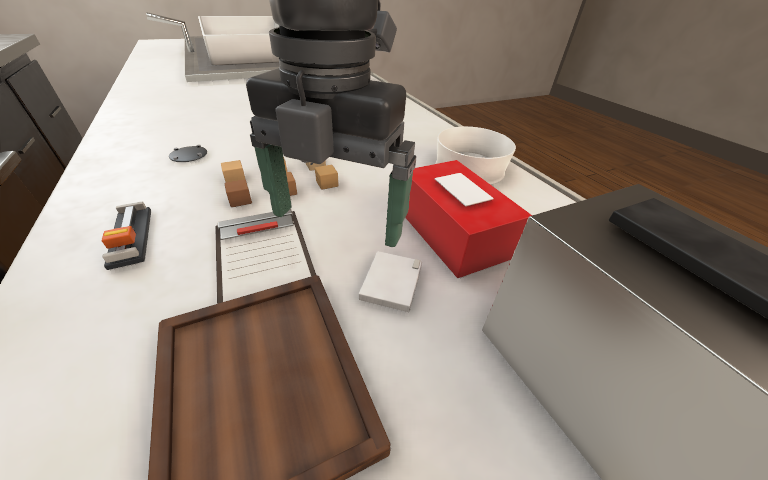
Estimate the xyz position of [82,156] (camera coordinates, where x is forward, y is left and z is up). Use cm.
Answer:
(74.9, 71.1, 19.7)

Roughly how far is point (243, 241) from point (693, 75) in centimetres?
529.8

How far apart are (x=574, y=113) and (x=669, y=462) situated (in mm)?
4745

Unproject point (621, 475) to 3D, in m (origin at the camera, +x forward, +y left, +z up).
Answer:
(0.282, -0.211, -0.209)

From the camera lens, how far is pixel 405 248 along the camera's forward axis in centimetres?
54.8

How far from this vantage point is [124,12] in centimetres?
233.8

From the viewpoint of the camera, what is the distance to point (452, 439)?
32.6 centimetres

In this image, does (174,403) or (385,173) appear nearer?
(174,403)

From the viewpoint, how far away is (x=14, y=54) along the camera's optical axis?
147.0cm

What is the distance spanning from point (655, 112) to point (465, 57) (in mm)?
2610

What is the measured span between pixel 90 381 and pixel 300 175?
1.634ft

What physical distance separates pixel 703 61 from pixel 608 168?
2175mm

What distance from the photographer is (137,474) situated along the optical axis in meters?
0.293

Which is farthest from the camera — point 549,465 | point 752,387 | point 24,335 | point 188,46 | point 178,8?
point 178,8

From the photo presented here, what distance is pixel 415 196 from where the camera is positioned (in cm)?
55.5

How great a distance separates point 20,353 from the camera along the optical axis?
0.376 m

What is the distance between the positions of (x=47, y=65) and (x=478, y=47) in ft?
12.989

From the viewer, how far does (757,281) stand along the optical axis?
8.79 inches

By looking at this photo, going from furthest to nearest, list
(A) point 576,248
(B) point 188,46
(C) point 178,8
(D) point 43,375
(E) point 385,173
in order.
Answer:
(C) point 178,8 > (B) point 188,46 > (E) point 385,173 > (D) point 43,375 > (A) point 576,248

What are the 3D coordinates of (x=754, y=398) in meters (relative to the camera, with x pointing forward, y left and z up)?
(0.186, -0.217, -0.093)

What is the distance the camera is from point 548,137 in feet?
11.131

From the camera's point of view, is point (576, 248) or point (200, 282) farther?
point (200, 282)

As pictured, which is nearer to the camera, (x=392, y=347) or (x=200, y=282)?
(x=392, y=347)
